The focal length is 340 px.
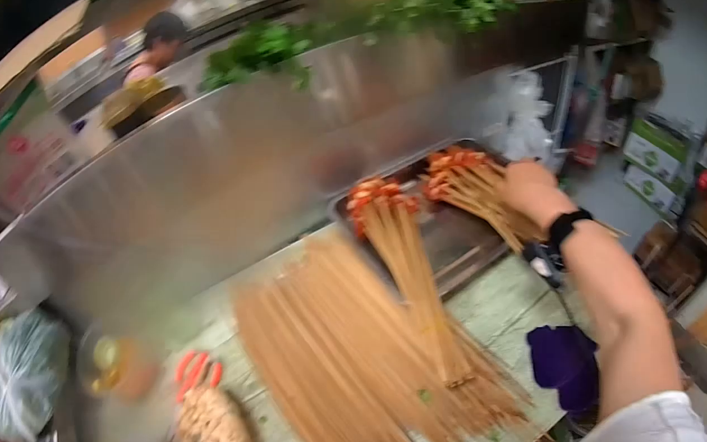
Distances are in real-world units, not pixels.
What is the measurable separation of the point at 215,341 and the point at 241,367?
7.9 cm

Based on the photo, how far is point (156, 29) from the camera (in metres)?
1.177

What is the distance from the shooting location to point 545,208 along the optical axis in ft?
1.254

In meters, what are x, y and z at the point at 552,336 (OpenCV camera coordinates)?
(0.289, 0.169, 0.421)

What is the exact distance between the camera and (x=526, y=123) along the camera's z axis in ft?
2.589

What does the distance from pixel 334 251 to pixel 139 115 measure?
42.9cm

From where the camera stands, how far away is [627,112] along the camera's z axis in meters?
1.627

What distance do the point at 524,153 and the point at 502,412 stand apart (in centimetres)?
68.4

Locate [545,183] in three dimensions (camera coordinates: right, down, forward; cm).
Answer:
(25.8, -5.2, 41.1)

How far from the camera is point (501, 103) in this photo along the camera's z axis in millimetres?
795

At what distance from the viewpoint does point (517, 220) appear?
0.543 m

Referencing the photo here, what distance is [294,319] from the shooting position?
551 millimetres

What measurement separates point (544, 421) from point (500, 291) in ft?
0.775

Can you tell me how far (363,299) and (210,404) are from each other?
0.307 metres

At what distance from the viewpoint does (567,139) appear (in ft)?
3.960

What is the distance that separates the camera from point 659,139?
1375 millimetres

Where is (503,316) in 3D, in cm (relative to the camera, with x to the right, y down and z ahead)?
(24.0, 15.2, 49.9)

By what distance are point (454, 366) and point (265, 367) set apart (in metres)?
0.299
